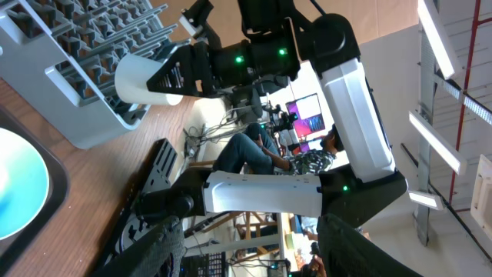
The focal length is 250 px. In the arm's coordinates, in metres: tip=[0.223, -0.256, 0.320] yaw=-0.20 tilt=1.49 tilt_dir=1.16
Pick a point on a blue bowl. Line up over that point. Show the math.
Blue bowl: at (24, 178)
Spot straight below the gripper: left of the picture
Offset right in the picture ≈ 0.035 m
Offset up in the picture ≈ 0.147 m
Picture right, in the arm's axes = (cos(yaw), sin(yaw)) = (cos(-0.20), sin(-0.20)) = (0.980, -0.199)
Picture up, in the arm's axes = (-sin(yaw), cos(yaw)) = (0.199, 0.980)
Move = offset right · picture right + offset up · picture up = 0.035 · (0.980, -0.199) + 0.147 · (0.199, 0.980) = (0.064, 0.137) m
Goal = tip + move = (0.223, -0.256) + (0.064, 0.137) = (0.287, -0.119) m
Length of the move = √(0.064² + 0.137²) = 0.151 m
Already lined up (within 0.02 m)? 0.151 ≥ 0.02, so no
